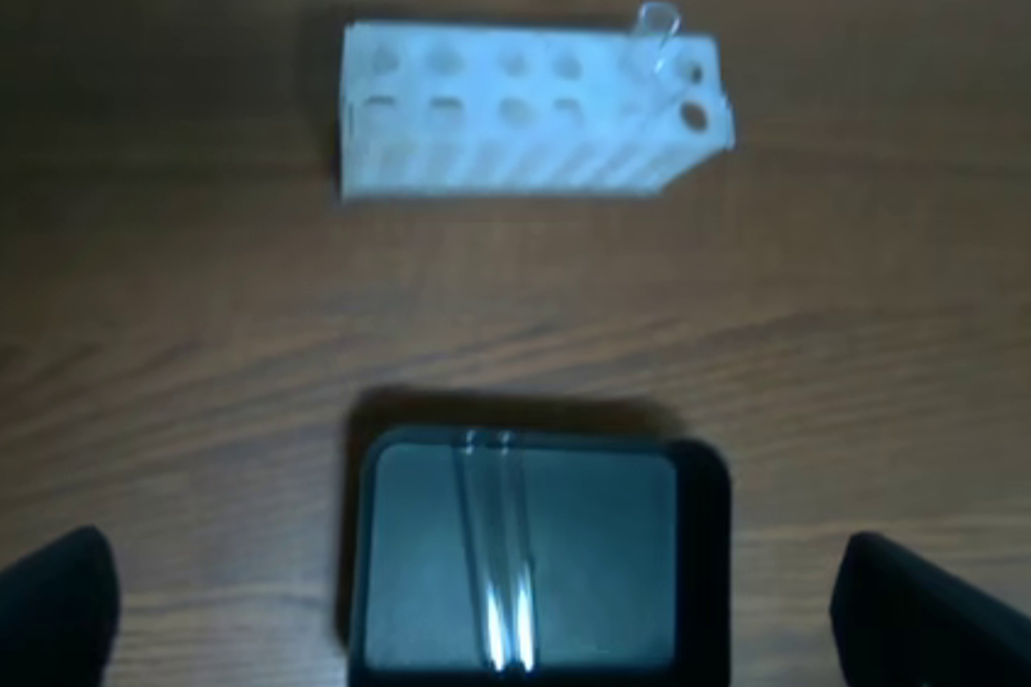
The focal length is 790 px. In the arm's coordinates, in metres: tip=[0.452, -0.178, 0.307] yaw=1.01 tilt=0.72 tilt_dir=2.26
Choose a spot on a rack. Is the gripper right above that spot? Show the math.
Rack: pixel (524, 111)
Spot straight below the gripper: (339, 484)
Gap right in the picture ≈ 0.067 m
Gap up in the picture ≈ 0.170 m
Picture right, in the arm's axes = (cos(yaw), sin(yaw)) = (cos(1.01), sin(1.01)) = (0.532, 0.847)
Picture up, in the arm's axes = (-sin(yaw), cos(yaw)) = (-0.847, 0.532)
Move = gap right * picture right + gap up * picture up = 0.067 * (0.532, 0.847) + 0.170 * (-0.847, 0.532) = (-0.108, 0.147) m
Goal = tip + move = (0.452, -0.178) + (-0.108, 0.147) = (0.344, -0.031) m
Length of the move = sqrt((-0.108)^2 + 0.147^2) = 0.182 m
Lined up (within 0.02 m)? 0.182 >= 0.02, so no
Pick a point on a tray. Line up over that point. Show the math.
Tray: pixel (682, 583)
Spot straight below the gripper: (339, 484)
Gap right in the picture ≈ 0.182 m
Gap up in the picture ≈ -0.047 m
Picture right, in the arm's axes = (cos(yaw), sin(yaw)) = (cos(1.01), sin(1.01)) = (0.532, 0.847)
Picture up, in the arm's axes = (-sin(yaw), cos(yaw)) = (-0.847, 0.532)
Move = gap right * picture right + gap up * picture up = 0.182 * (0.532, 0.847) + (-0.047) * (-0.847, 0.532) = (0.137, 0.129) m
Goal = tip + move = (0.452, -0.178) + (0.137, 0.129) = (0.589, -0.049) m
Length of the move = sqrt(0.137^2 + 0.129^2) = 0.188 m
Lined up to begin with (within 0.02 m)? 0.188 >= 0.02, so no
